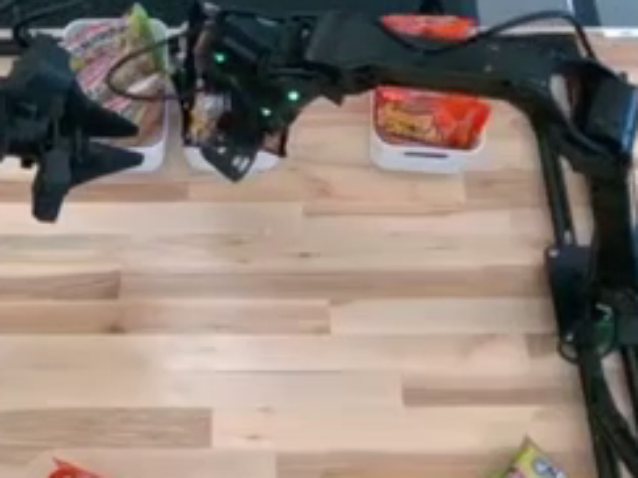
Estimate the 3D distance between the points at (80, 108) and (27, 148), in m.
0.07
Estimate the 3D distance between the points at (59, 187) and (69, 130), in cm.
12.6
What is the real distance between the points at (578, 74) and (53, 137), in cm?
47.1
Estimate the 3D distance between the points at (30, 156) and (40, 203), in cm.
7.1
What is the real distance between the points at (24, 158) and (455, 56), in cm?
39.1
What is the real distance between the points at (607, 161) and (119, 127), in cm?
43.4
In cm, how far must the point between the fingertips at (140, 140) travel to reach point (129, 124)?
2.0
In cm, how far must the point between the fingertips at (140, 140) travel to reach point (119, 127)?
2.6
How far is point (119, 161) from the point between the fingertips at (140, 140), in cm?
3.6
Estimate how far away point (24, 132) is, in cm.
71.6
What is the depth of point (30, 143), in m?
0.72
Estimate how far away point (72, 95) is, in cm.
76.2
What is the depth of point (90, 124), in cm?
78.5
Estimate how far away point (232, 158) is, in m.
0.92
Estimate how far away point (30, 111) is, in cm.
70.0
